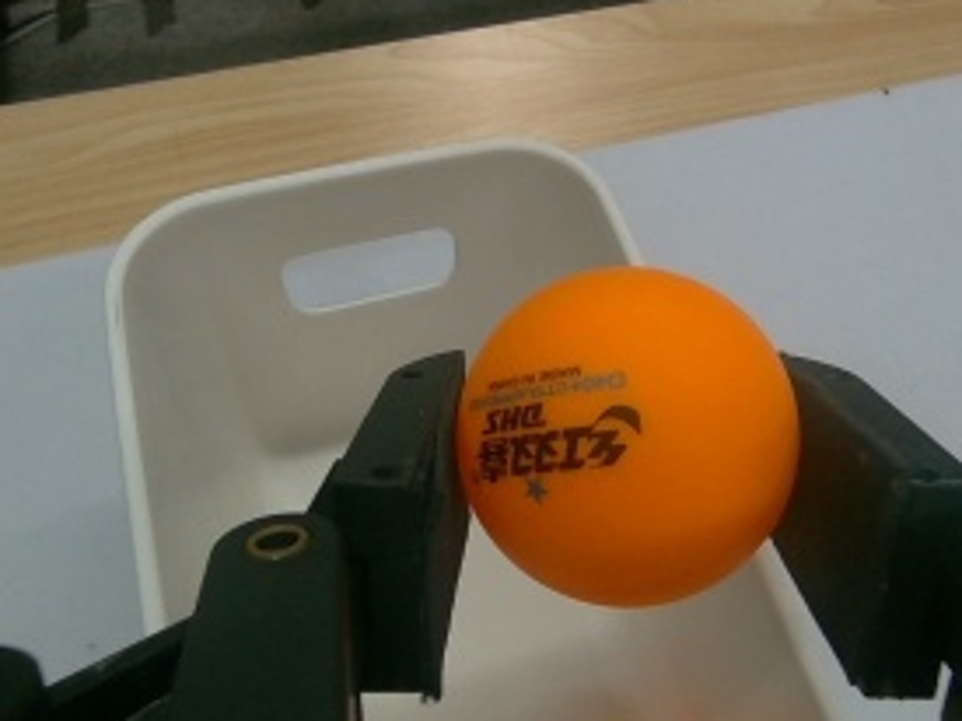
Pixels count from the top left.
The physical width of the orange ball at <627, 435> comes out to 3.9 centimetres.
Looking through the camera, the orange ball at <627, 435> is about 7.9 centimetres away.
